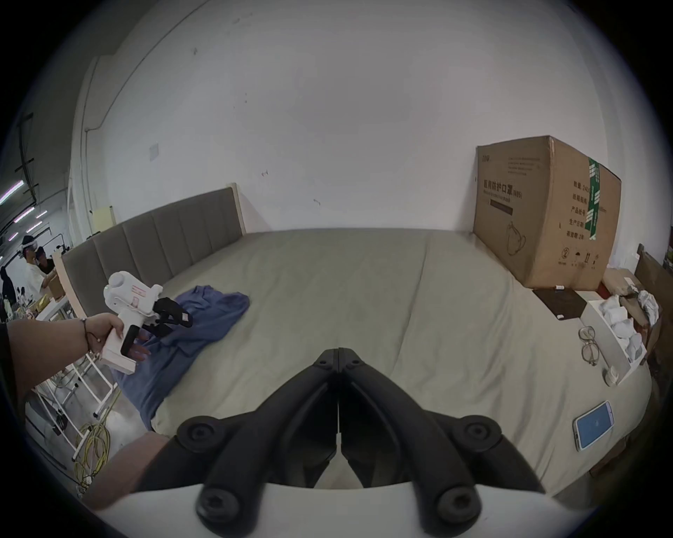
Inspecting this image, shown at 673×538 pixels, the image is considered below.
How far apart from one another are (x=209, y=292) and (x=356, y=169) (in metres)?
0.94

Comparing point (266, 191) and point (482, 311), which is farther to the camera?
point (266, 191)

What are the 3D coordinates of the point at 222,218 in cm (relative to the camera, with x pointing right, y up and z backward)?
(-72.9, 32.6, -111.4)

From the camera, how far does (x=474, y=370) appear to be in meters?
0.28

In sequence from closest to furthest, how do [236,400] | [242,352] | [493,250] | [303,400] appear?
[303,400]
[236,400]
[242,352]
[493,250]

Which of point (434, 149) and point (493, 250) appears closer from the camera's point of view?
point (493, 250)

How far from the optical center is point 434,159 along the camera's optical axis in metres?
0.88

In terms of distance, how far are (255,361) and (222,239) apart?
1023mm

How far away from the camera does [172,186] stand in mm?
1348

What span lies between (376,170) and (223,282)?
3.050 ft

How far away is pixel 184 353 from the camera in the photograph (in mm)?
356

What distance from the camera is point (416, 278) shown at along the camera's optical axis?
0.58m

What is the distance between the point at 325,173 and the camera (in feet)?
3.48

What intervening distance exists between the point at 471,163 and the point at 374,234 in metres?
0.69

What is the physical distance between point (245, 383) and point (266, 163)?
1.22m

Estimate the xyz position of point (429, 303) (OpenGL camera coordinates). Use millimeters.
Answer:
(238, -87, -472)

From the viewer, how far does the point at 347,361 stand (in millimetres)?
93

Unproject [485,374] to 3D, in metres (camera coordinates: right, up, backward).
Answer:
(0.273, -0.193, -0.264)

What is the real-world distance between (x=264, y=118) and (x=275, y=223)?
2.346 feet

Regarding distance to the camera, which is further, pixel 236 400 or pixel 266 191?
pixel 266 191

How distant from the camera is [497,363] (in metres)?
0.28

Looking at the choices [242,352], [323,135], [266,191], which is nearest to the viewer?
[242,352]

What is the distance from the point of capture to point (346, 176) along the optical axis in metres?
1.04
